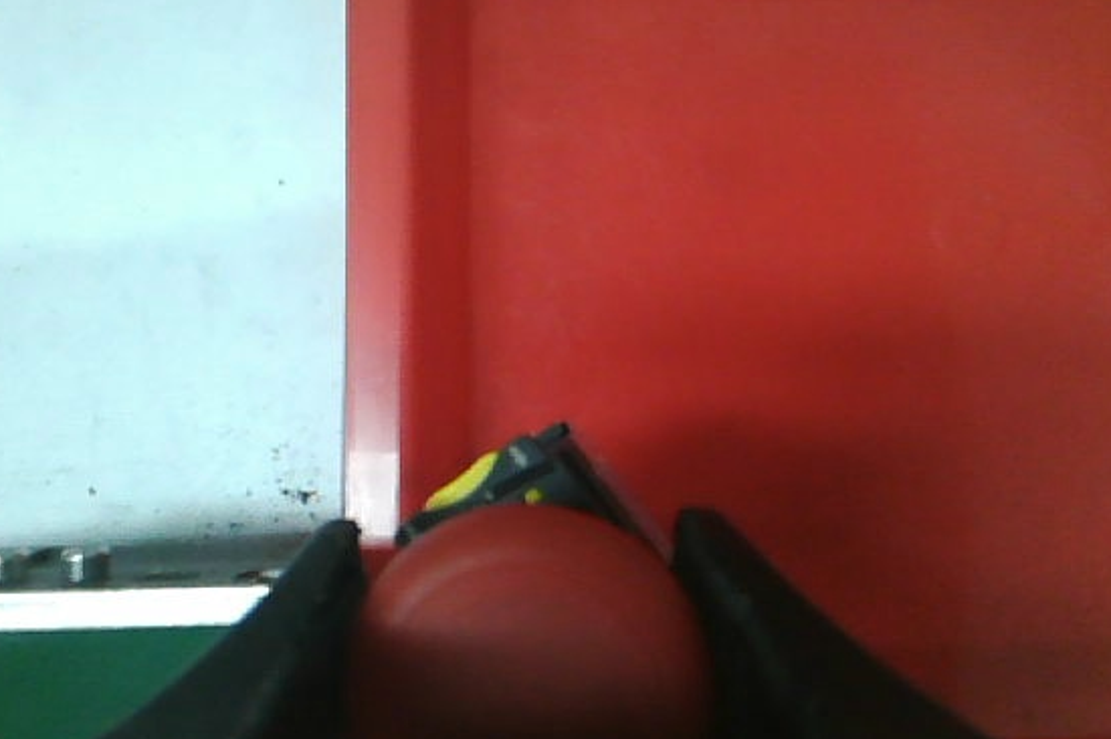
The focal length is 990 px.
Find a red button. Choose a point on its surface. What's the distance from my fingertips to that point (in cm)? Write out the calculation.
Where the fingertips would meet: at (540, 594), depth ≈ 11.7 cm
Red button: at (532, 679), depth ≈ 8.7 cm
Ahead = object depth − fingertip depth = 8.7 − 11.7 = -3.0 cm
Right of the fingertips ≈ -0.1 cm
Down from the fingertips ≈ -0.1 cm
Straight-line distance = √(ahead² + right² + down²) = √((-3.0)² + (-0.1)² + (-0.1)²) = 3.0 cm
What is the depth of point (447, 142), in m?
0.22
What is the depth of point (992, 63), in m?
0.23
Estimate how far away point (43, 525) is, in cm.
22.7
